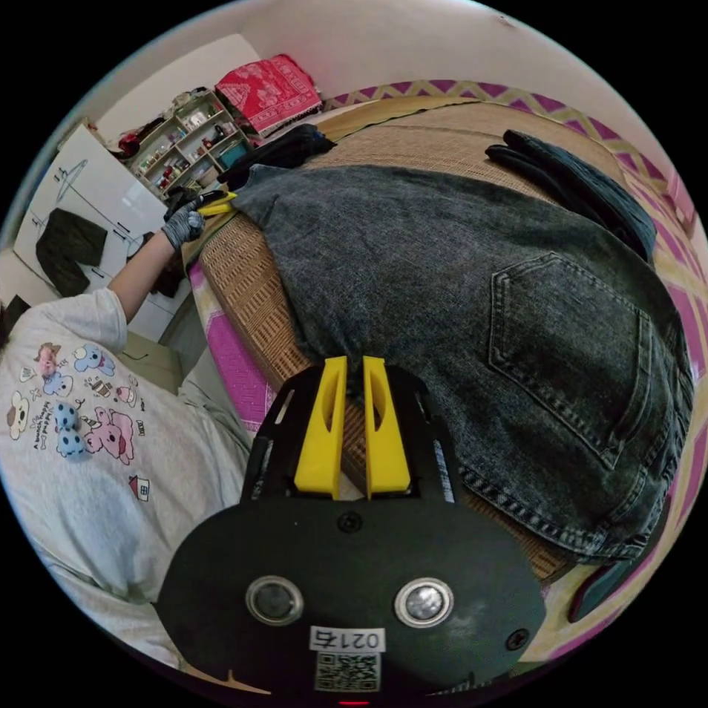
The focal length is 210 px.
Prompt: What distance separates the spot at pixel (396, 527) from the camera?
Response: Seen from the camera, the spot at pixel (396, 527) lies at a depth of 41 mm.

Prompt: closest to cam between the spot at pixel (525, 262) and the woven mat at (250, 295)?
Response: Comparing the spot at pixel (525, 262) and the woven mat at (250, 295), the smaller distance from the camera belongs to the spot at pixel (525, 262).

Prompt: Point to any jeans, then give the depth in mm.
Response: (473, 310), 159 mm

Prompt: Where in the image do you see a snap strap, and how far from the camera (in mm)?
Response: There isn't a snap strap in this view.

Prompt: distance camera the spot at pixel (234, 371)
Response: Relative to the camera, the spot at pixel (234, 371) sits at a depth of 273 mm.

